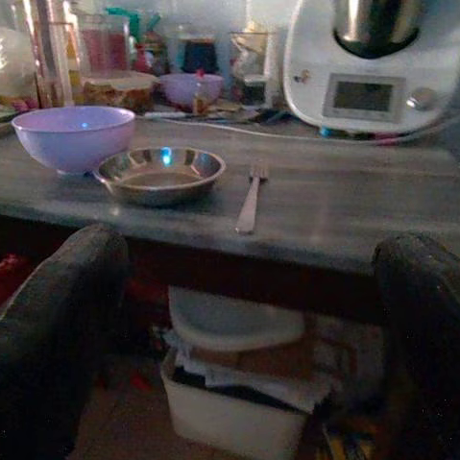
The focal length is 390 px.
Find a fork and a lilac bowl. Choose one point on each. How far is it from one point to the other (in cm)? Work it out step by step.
Fork: at (258, 170), depth ≈ 48.9 cm
Lilac bowl: at (71, 139), depth ≈ 41.6 cm
Gap across the image ≈ 20.8 cm
Depth gap = 48.9 - 41.6 = 7.3 cm
Total distance = √(gap across the image² + depth gap²) = √(20.8² + 7.3²) = 22.0 cm
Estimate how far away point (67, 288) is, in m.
0.07
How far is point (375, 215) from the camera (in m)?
0.39
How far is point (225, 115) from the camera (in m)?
0.77
